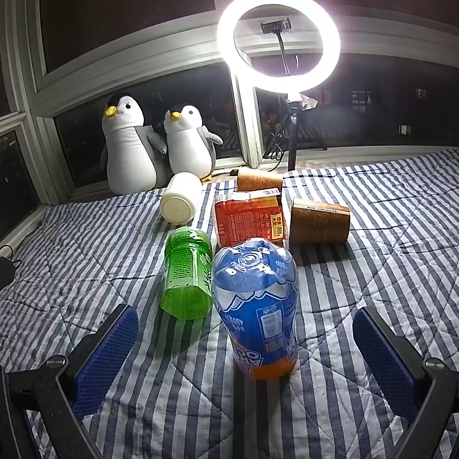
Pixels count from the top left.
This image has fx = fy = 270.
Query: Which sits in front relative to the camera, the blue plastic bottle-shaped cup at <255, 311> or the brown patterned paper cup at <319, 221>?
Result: The blue plastic bottle-shaped cup
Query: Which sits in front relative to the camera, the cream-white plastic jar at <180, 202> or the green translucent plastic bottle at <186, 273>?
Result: The green translucent plastic bottle
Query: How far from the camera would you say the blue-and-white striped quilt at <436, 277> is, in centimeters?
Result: 28.8cm
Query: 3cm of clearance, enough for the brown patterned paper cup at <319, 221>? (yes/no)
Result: No
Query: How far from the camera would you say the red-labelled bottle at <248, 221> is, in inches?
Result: 14.5in
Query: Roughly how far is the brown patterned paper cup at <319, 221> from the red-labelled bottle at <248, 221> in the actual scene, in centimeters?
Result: 10.0cm
